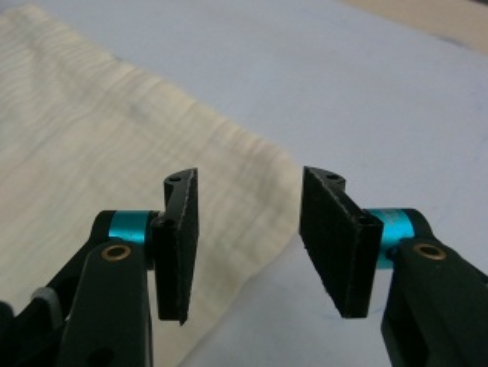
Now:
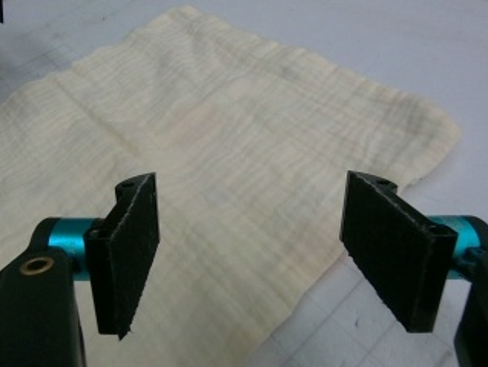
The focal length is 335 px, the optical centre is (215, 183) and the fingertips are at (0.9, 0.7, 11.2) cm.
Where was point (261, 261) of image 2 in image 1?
out of view
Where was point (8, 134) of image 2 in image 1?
out of view
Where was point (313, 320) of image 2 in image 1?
out of view
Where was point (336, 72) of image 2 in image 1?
[193, 111]
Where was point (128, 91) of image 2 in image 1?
out of view
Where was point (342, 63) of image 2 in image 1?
[201, 96]
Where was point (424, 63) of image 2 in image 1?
[288, 100]
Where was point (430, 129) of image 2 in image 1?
[279, 200]
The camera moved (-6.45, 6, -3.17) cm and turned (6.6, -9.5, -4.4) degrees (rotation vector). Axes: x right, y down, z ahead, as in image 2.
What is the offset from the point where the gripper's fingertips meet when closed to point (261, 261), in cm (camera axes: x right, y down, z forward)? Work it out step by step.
Same point in image 1: out of view, so can't triangulate
Depth by eye ≈ 16.2 cm
Right of the camera = (x − centre x) × depth ÷ focal length = (261 − 215) × 16.2 ÷ 335 = 2.2 cm
Down from the camera = (y − centre y) × depth ÷ focal length = (261 − 183) × 16.2 ÷ 335 = 3.8 cm
From the fingertips = (right, down, depth) − fingertips = (2.2, 3.8, 16.2) − (0.9, 0.7, 11.2) = (1.3, 3.1, 5.0) cm
Is that point where the fingertips would close? no
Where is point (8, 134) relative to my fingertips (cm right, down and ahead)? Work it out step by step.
Same point in image 1: out of view, so can't triangulate
Depth by eye ≈ 26.2 cm
Right of the camera ≈ -16.4 cm
Down from the camera ≈ -3.9 cm
From the fingertips = (right, down, depth) − fingertips = (-16.4, -3.9, 26.2) − (0.9, 0.7, 11.2) = (-17.3, -4.6, 15.0) cm
Is that point where the fingertips would close? no
